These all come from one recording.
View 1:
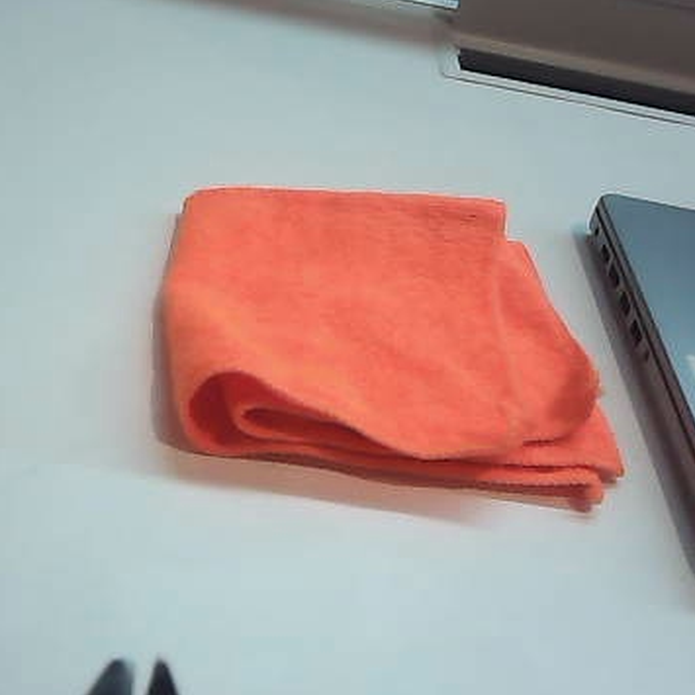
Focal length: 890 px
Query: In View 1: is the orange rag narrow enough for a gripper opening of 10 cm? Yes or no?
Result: No.
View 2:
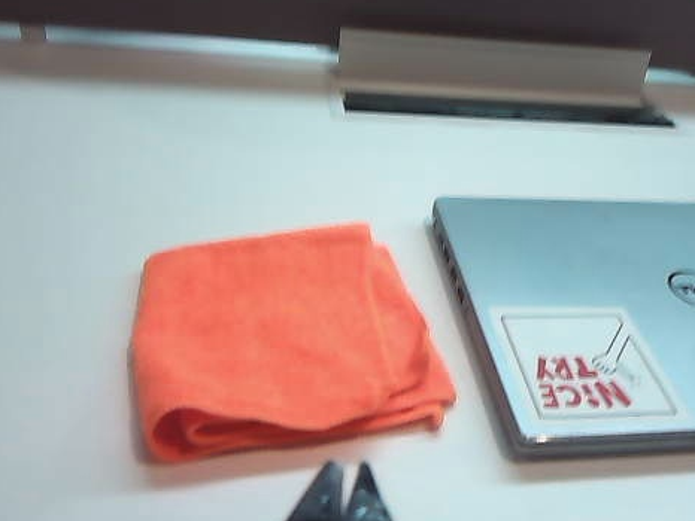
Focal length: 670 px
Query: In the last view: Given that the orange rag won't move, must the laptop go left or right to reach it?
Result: Left.
